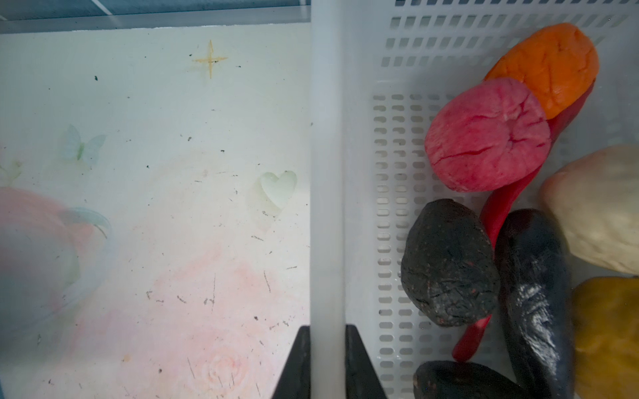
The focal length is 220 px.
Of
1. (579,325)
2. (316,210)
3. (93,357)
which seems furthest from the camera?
(93,357)

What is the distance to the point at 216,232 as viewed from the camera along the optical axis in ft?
0.67

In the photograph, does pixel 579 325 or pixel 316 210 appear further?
pixel 579 325

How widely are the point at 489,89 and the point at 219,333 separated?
10.49 inches

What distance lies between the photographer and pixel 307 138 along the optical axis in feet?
0.68

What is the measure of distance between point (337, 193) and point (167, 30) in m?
0.26

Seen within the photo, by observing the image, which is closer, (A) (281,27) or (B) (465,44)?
(B) (465,44)

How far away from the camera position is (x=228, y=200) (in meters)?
0.21

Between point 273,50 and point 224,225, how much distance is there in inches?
6.42

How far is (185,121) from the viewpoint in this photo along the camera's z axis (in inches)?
8.44

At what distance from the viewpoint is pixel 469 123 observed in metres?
0.14

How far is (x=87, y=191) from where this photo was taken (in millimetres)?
213

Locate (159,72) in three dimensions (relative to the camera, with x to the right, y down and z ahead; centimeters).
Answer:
(-16.1, -12.5, 21.9)

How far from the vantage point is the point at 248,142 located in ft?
0.69

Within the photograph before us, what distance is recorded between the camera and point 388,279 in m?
0.19

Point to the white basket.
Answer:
(328, 138)

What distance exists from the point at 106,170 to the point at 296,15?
23.1 cm

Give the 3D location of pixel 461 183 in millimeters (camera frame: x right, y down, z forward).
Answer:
(93, -17, 154)
